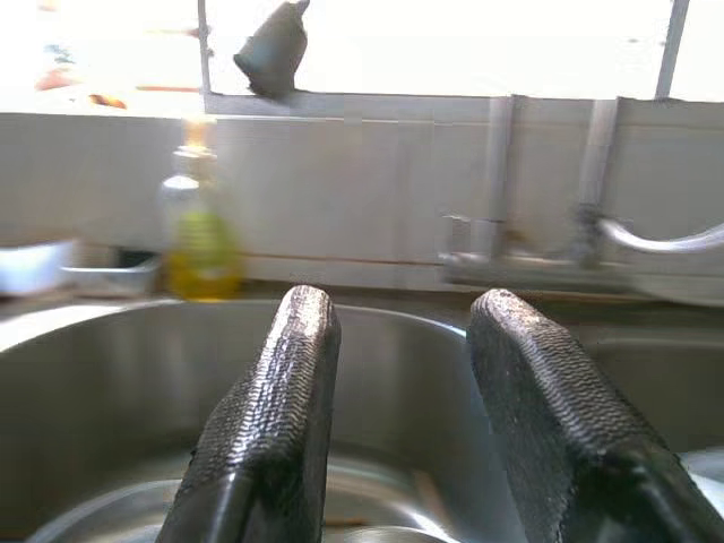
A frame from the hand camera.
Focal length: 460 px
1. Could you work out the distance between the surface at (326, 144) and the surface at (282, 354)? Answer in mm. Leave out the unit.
456
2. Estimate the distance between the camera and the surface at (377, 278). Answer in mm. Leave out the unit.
534
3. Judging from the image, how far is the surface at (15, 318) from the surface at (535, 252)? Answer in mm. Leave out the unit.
482
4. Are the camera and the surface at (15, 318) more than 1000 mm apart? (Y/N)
N
